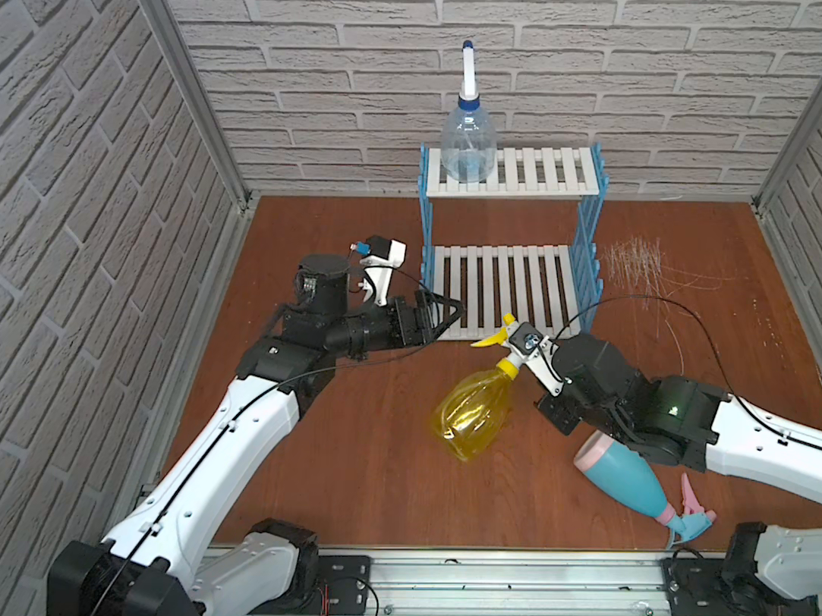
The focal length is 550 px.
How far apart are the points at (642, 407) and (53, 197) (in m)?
0.766
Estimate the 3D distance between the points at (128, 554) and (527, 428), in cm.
60.4
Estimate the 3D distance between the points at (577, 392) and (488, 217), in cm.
66.6
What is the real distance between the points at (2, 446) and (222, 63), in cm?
69.4
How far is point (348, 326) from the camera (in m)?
0.649
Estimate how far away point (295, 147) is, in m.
1.172
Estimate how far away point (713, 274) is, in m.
1.107
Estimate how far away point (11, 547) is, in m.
0.657
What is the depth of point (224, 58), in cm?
100.7
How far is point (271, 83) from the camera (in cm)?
105.2
